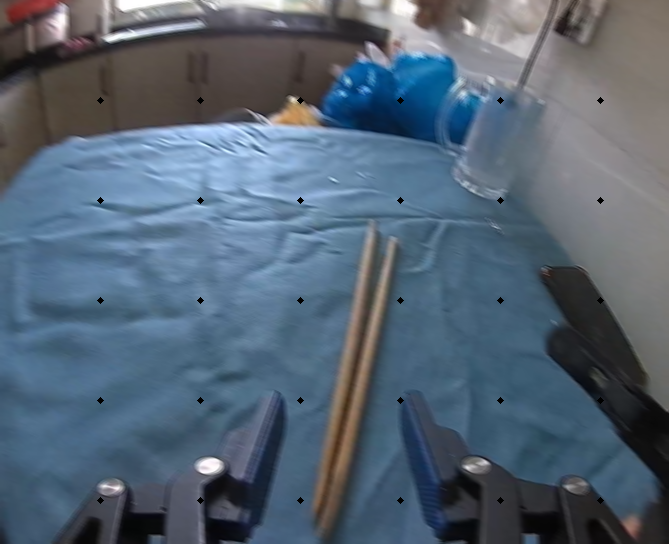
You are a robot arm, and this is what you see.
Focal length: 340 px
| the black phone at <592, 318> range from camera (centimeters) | 27.2 |
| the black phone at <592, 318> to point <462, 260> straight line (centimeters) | 15.4 |
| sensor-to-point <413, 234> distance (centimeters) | 31.2 |
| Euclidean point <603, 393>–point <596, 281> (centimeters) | 41.6 |
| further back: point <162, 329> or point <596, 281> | point <596, 281> |
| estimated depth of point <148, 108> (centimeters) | 111.2 |
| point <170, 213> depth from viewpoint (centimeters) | 27.6 |
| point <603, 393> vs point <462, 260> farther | point <462, 260> |
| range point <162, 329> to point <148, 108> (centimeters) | 131.6 |
